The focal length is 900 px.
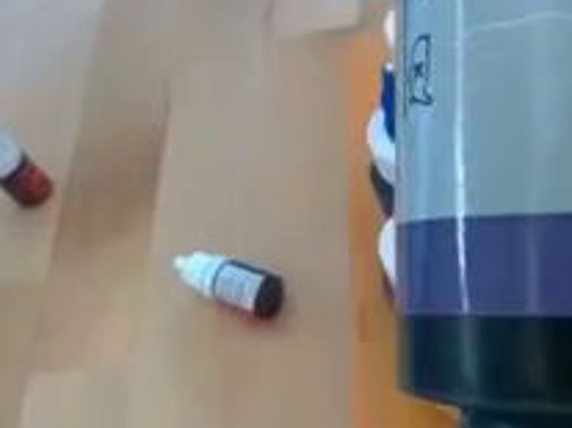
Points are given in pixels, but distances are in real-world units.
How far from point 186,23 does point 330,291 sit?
0.191 meters

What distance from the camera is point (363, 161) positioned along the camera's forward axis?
0.402 m

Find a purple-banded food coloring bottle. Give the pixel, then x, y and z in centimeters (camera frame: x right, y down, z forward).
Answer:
[567,86], at (2.5, -1.1, 7.7)

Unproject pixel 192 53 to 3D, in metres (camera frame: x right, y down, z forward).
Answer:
(-0.044, -0.079, 0.477)

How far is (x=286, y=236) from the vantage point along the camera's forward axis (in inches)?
15.38

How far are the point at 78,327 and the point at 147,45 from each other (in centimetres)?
16.4

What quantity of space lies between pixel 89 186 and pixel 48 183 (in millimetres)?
20

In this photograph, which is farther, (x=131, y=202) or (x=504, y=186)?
(x=131, y=202)

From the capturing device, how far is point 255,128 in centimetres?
43.2

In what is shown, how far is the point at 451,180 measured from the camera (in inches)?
3.31

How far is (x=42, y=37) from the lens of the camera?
519mm

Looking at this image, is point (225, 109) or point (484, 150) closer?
point (484, 150)

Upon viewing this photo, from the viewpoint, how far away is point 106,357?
15.08 inches

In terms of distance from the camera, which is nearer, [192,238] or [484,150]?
[484,150]

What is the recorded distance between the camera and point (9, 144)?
16.94 inches

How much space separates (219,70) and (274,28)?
3.5 centimetres

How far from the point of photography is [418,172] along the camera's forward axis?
0.089 metres

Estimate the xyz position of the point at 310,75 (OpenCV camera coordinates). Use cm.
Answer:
(1.4, -6.5, 44.1)
